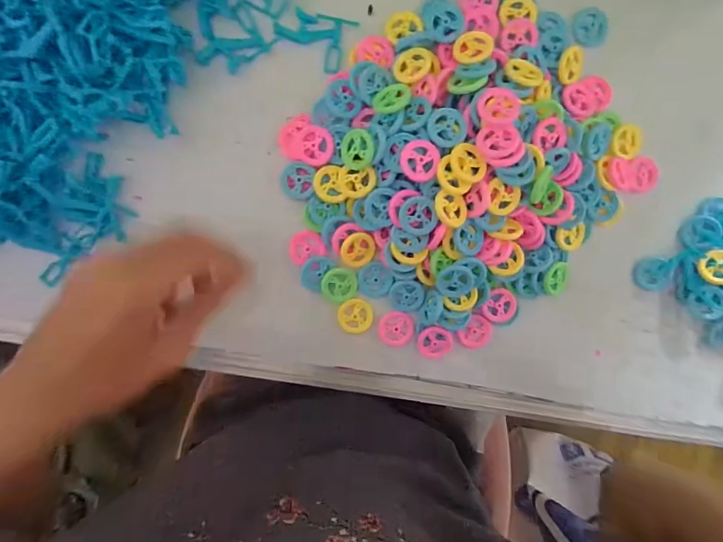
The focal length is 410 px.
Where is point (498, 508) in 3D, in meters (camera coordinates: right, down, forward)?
(0.177, 0.305, 0.509)

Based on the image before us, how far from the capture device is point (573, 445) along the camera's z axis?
758 mm

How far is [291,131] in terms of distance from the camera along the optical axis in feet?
1.057

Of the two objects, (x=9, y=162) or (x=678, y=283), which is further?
(x=678, y=283)

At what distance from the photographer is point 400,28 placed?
1.046 ft

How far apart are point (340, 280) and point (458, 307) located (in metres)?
0.100

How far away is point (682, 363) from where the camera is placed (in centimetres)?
35.4

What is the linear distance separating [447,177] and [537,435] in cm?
69.5

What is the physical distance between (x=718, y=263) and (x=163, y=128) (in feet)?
1.511

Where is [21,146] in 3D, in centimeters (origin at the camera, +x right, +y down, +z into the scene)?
(-23.0, -8.5, 29.5)

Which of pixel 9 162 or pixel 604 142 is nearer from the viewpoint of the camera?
pixel 9 162

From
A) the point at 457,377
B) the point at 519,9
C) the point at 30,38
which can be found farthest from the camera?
the point at 457,377

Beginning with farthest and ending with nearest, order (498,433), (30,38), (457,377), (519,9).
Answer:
(498,433), (457,377), (519,9), (30,38)

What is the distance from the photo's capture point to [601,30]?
12.84 inches

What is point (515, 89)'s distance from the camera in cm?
29.7

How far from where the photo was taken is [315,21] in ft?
1.050

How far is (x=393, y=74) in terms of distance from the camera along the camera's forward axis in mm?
312

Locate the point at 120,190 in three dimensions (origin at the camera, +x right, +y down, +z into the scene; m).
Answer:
(-0.182, -0.062, 0.325)

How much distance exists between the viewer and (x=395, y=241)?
317 millimetres

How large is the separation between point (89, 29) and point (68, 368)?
0.718 ft

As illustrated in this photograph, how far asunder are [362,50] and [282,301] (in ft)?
0.936

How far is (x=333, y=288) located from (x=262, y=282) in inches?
6.61

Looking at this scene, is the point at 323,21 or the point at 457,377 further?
the point at 457,377
